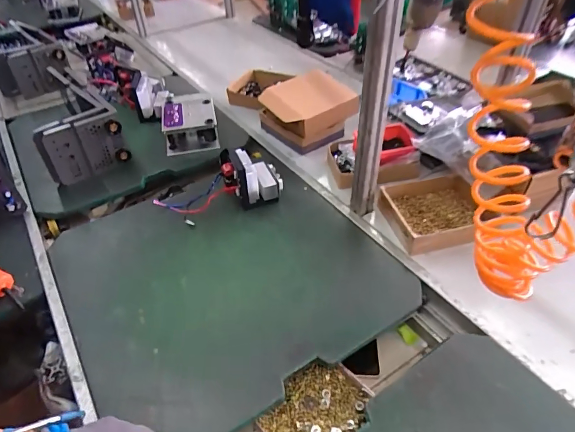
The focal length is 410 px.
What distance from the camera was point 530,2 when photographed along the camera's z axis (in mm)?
777

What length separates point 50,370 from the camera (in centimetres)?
72.5

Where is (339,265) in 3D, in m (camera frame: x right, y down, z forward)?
(0.109, 0.105, 0.872)

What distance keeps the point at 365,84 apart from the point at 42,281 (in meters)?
0.76

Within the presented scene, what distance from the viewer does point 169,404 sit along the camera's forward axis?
64.9cm

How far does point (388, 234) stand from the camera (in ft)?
3.15

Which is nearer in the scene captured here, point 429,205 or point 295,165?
point 429,205

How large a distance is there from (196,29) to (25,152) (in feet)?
3.60

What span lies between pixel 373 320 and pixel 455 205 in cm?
38.1

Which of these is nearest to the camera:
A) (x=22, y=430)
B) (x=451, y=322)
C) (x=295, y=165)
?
(x=22, y=430)

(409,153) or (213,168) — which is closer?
(409,153)

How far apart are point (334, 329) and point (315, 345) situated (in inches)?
1.89

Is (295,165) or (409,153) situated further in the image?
(295,165)

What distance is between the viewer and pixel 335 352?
0.70 meters

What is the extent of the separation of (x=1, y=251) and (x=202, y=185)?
526mm

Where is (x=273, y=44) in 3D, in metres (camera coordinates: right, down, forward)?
(-0.066, -0.813, 1.948)

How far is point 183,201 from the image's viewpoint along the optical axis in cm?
102.2

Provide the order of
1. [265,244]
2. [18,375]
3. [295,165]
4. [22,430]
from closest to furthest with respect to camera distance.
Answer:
1. [22,430]
2. [265,244]
3. [295,165]
4. [18,375]

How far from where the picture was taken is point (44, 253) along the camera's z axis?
949mm

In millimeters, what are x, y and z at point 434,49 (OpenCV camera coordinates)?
(652, -738, 1827)

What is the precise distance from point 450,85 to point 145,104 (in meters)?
1.01

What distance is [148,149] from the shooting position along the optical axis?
1268 millimetres

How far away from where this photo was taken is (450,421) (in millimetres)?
624
